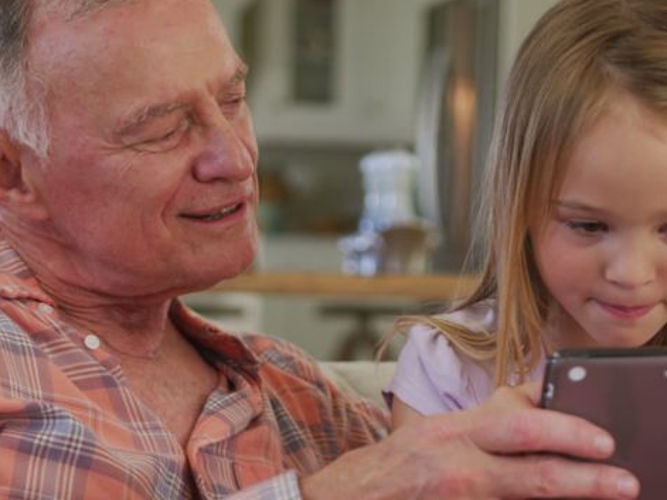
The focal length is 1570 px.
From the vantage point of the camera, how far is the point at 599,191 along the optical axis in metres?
1.26

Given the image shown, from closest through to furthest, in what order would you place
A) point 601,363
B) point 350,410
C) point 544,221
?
point 601,363
point 544,221
point 350,410

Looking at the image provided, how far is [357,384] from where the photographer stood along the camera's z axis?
5.95ft

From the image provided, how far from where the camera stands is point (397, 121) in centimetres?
849

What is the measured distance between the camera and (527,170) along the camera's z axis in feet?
4.27

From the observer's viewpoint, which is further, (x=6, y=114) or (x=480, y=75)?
(x=480, y=75)

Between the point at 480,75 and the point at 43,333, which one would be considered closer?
the point at 43,333

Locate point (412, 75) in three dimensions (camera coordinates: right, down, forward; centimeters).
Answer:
(43, -94, 847)

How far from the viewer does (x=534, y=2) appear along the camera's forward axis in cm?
722

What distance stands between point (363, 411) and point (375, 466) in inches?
26.7

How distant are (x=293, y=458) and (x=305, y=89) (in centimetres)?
704

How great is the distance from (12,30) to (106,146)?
13 centimetres

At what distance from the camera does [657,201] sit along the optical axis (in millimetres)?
1253

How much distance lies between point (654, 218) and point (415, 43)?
7.33 m

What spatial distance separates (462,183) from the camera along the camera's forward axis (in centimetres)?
742

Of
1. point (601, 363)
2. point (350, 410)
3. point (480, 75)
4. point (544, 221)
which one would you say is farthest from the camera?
point (480, 75)

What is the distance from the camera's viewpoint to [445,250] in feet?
24.1

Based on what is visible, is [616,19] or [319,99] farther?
[319,99]

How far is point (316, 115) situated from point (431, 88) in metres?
0.98

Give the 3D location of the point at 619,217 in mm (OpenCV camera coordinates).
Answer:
(231, -27, 1259)

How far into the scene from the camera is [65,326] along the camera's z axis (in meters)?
1.38

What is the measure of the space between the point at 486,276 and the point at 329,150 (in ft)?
23.5

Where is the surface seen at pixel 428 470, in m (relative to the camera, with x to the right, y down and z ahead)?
(0.06, 0.14, 0.97)
